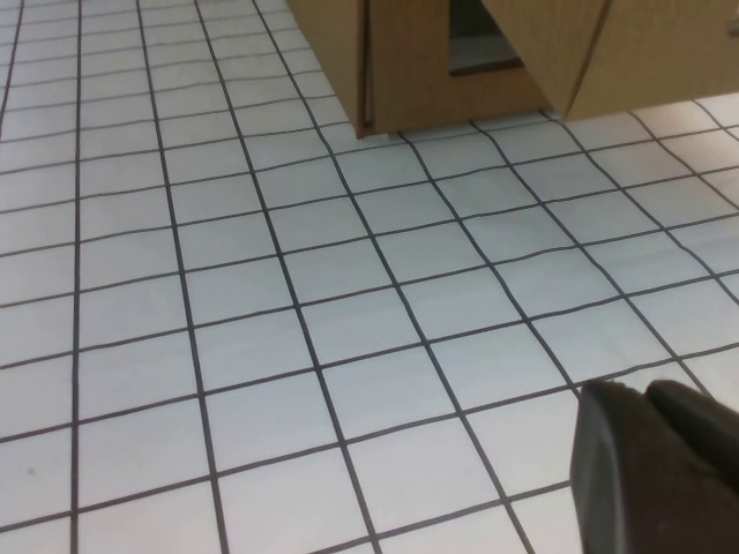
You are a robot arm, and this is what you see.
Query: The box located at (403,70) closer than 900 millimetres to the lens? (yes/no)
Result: yes
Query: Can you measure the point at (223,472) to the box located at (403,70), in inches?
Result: approx 10.0 inches
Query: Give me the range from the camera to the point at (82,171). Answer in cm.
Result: It's 40.2 centimetres away.
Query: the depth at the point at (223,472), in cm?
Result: Estimated at 25.3 centimetres.
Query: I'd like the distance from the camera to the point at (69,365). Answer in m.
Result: 0.291 metres or so.
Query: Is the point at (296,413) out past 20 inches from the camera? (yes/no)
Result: no
